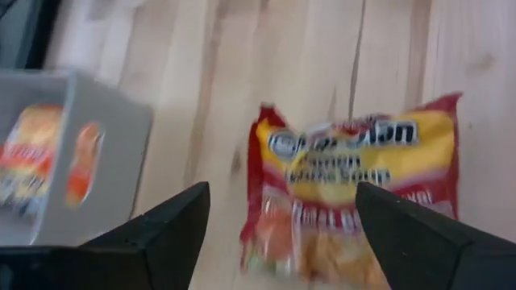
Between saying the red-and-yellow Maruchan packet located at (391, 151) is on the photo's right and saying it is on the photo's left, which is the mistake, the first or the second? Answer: The second
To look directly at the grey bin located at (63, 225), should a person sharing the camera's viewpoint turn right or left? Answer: Left
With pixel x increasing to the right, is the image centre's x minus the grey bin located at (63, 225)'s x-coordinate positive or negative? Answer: Positive
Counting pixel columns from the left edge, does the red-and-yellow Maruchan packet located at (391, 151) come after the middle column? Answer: Yes
